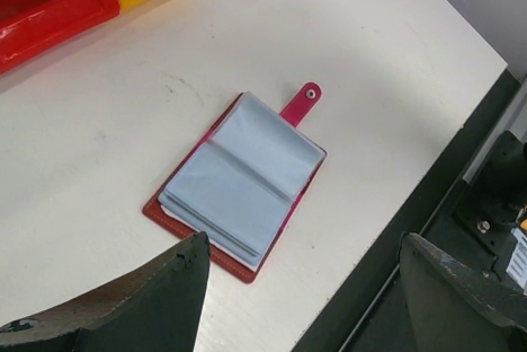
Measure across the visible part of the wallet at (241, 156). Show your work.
Real size ≈ 10.1 cm
Endpoints: (206, 133), (301, 197)
Size in pixels = sqrt((301 - 206)^2 + (197 - 133)^2) = 115 px
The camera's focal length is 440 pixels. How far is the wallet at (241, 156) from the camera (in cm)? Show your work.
Depth = focal length * real size / size in pixels = 440 * 10.1 / 115 = 38.6 cm
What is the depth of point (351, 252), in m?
0.413
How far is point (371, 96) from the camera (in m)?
0.516
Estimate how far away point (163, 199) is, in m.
0.343
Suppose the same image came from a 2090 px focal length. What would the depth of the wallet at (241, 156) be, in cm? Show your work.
Depth = focal length * real size / size in pixels = 2090 * 10.1 / 115 = 183.6 cm
